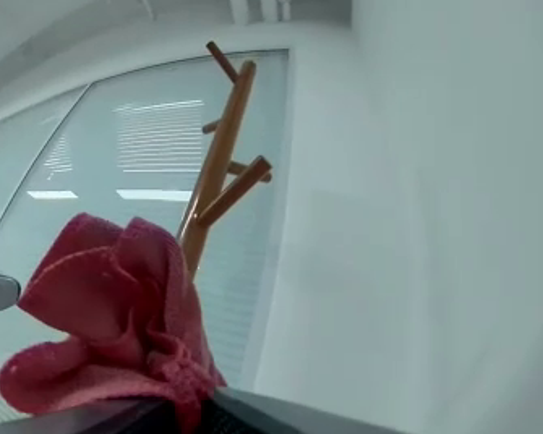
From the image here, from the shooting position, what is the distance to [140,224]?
0.100 metres

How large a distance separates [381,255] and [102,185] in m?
0.765

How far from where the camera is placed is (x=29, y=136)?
0.808m

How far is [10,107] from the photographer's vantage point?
103.8cm

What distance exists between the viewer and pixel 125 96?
2.919ft

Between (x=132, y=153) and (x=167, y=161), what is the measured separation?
14.7 cm

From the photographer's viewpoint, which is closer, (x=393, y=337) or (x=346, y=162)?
(x=393, y=337)

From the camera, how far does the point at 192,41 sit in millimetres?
1104

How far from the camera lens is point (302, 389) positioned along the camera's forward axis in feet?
1.201

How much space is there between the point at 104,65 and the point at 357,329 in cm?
163.2

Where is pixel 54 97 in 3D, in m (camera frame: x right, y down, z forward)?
(-1.119, -0.746, 0.975)

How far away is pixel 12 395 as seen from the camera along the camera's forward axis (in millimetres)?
44

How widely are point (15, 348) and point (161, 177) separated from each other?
65.4 cm

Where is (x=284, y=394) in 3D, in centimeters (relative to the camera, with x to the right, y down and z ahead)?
(4.0, 29.7, 36.0)

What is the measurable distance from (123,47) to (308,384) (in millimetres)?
1794

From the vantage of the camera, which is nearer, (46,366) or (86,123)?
(46,366)

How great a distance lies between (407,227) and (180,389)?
56.6cm

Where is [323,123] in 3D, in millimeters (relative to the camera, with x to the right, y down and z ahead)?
(152, -262, 717)

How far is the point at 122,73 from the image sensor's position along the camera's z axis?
3.289ft

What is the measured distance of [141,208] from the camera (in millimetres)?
597

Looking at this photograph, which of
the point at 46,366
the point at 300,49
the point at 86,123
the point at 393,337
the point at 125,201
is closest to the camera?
the point at 46,366

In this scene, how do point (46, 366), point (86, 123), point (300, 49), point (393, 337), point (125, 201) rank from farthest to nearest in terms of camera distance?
1. point (300, 49)
2. point (86, 123)
3. point (125, 201)
4. point (393, 337)
5. point (46, 366)

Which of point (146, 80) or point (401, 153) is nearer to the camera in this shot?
point (401, 153)
